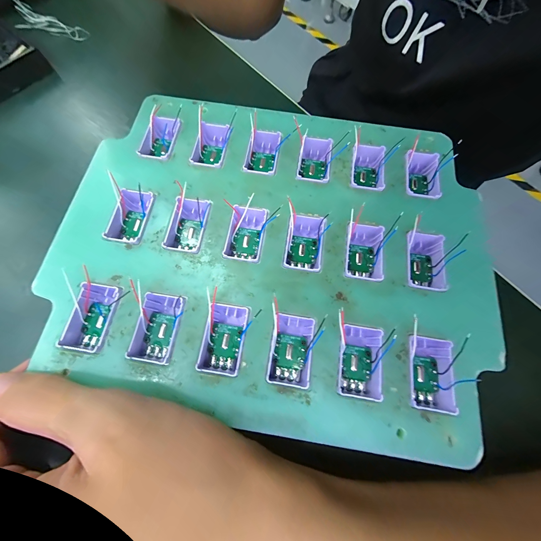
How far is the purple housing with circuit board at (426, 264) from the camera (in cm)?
12.9
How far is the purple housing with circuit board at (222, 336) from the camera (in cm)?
11.4
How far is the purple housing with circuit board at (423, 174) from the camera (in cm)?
14.5
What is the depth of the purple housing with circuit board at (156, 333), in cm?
11.5
